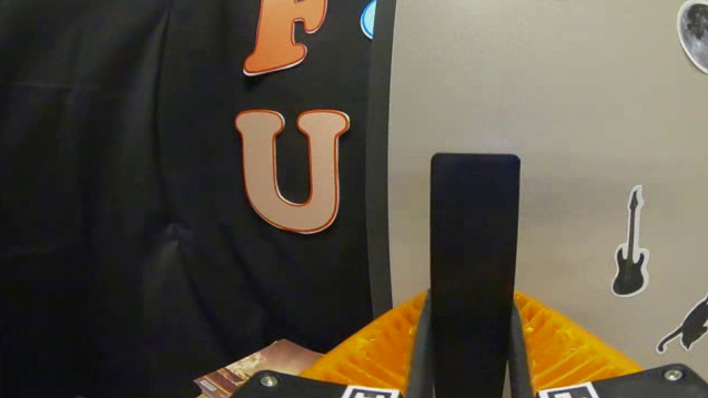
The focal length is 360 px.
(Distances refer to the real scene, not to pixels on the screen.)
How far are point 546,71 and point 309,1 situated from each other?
766 millimetres

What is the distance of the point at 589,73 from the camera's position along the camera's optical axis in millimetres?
135

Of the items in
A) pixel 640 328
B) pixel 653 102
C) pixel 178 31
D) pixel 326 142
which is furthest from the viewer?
pixel 178 31

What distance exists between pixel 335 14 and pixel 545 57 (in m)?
0.698

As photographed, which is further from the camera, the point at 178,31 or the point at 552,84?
the point at 178,31

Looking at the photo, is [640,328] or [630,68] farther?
[640,328]

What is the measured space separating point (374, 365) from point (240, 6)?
0.986m

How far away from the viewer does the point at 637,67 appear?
12.5 centimetres

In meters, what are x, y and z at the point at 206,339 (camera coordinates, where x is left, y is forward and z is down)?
(0.455, 0.911, 0.463)

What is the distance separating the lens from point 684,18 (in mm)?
107

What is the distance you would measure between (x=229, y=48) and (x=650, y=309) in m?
0.983

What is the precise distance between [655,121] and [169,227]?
3.376 ft

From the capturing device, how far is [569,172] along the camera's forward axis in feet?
0.487

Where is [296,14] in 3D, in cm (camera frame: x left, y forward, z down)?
(16.5, 74.5, -47.0)

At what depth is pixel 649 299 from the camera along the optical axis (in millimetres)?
146

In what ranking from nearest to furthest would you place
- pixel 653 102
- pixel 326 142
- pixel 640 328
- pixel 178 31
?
pixel 653 102 < pixel 640 328 < pixel 326 142 < pixel 178 31

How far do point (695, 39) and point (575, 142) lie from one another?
0.101 metres

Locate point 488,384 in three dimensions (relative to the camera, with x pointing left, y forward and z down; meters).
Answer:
(-0.049, 0.134, 0.097)

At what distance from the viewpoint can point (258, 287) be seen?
90.5cm

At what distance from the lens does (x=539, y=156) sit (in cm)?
15.1

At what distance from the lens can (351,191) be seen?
29.51 inches

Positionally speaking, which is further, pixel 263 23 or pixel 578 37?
pixel 263 23

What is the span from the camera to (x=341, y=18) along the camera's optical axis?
0.704m
